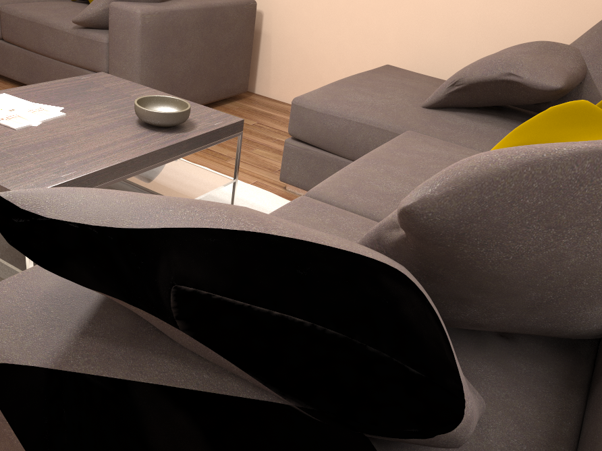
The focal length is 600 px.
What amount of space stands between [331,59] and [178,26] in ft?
4.12

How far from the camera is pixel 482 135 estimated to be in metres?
2.83

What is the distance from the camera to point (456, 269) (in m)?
1.05

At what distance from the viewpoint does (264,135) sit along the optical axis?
13.4 feet

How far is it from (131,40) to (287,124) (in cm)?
129

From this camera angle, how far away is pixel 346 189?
6.84 ft

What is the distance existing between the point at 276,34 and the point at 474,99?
7.04 feet

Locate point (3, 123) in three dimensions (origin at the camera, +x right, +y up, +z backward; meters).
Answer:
(-1.07, 0.37, -2.13)

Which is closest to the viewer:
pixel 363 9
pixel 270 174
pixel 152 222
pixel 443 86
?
pixel 152 222

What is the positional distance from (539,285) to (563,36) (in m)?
3.15

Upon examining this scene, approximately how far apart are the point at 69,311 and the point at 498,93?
8.12 feet

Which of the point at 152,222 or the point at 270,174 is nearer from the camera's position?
the point at 152,222

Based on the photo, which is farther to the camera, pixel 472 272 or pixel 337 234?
pixel 337 234

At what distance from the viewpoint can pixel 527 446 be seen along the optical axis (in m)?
1.14

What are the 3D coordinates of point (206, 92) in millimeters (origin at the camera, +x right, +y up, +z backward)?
(-677, 953, -4248)

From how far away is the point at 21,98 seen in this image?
2.41 metres

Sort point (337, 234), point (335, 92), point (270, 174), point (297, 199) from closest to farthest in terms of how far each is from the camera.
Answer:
point (337, 234)
point (297, 199)
point (335, 92)
point (270, 174)

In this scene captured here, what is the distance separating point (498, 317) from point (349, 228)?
2.31 feet

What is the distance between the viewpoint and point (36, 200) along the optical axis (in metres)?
0.88

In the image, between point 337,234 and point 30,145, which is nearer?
point 337,234

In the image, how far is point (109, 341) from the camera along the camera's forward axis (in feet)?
3.04

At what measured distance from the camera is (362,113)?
2952 mm

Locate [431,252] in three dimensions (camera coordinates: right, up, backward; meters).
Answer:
(0.22, -0.05, -1.03)
